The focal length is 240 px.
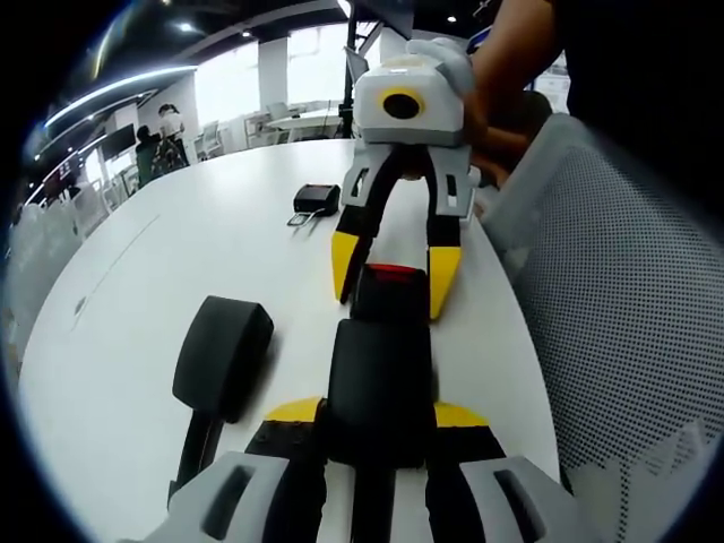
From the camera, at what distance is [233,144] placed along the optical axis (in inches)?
143.25

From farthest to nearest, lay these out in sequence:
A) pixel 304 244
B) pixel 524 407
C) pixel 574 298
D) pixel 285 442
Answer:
pixel 304 244, pixel 574 298, pixel 524 407, pixel 285 442

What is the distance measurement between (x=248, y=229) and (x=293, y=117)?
212.3 centimetres

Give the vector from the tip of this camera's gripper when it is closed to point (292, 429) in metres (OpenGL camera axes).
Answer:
(-0.033, 0.006, 0.041)

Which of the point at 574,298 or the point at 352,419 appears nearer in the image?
the point at 352,419

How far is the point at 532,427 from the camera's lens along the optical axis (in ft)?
0.35

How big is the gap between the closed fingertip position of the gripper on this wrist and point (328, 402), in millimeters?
30

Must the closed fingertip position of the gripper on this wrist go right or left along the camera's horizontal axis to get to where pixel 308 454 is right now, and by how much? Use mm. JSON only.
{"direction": "left", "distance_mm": 24}

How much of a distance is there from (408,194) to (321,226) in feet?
0.47

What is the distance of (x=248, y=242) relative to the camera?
230 mm

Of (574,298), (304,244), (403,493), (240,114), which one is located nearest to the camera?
(403,493)

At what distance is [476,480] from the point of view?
0.151 feet

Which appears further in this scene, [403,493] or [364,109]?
[364,109]

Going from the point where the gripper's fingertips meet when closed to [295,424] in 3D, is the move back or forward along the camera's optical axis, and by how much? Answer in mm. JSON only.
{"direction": "back", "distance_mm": 37}

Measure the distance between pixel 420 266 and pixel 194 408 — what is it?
20.1 centimetres

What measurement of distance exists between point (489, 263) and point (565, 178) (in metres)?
0.13

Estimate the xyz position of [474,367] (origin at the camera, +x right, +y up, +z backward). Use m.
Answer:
(0.066, -0.050, -0.141)

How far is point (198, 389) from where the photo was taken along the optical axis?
0.10 metres

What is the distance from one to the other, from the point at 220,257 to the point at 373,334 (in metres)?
0.20

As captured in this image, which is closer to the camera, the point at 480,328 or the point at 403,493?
the point at 403,493

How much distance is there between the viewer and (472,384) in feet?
0.43

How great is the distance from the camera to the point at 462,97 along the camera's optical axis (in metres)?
0.12

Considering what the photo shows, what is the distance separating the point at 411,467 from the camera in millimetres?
83

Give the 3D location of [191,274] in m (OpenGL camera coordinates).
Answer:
(-0.187, 0.016, -0.196)

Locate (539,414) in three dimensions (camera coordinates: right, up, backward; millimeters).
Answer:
(109, -82, -113)

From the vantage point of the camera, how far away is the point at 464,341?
0.15m

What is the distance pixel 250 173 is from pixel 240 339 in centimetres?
43.6
